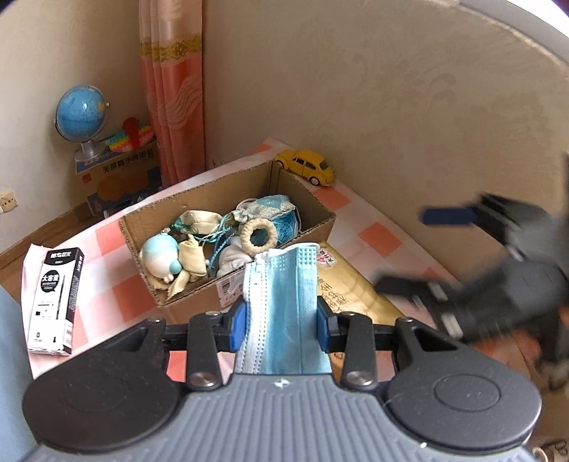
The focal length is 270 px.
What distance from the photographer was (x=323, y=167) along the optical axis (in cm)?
44.8

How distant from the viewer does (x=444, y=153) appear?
0.303m

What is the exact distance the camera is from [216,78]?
63.6 cm

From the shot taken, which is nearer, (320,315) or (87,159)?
(320,315)

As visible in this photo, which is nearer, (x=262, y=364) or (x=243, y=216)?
(x=262, y=364)

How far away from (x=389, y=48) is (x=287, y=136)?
0.975ft

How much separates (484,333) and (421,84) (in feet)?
1.081

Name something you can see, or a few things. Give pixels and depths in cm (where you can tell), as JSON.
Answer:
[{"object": "gold tissue pack", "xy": [349, 288], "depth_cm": 25.5}, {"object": "yellow toy car", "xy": [308, 171], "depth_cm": 45.2}, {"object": "globe", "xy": [80, 114], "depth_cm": 61.3}, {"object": "cardboard box", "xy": [199, 213], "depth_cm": 30.0}, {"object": "woven ring", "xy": [259, 236]}, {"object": "black-and-white pen box", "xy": [53, 299]}]

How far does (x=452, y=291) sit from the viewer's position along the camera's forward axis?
11.7 centimetres

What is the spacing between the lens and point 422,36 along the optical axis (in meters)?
0.234

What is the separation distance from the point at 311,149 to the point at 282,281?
420mm

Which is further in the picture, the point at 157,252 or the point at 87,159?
the point at 87,159

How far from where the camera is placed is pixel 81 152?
30.65 inches

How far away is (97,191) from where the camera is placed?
802mm

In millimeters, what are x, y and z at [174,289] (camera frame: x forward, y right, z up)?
(264, -114, -54)

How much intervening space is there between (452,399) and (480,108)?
344 millimetres

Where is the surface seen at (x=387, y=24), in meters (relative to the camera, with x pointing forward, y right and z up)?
(0.259, 0.150, 0.304)

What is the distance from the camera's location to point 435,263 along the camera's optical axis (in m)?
0.370
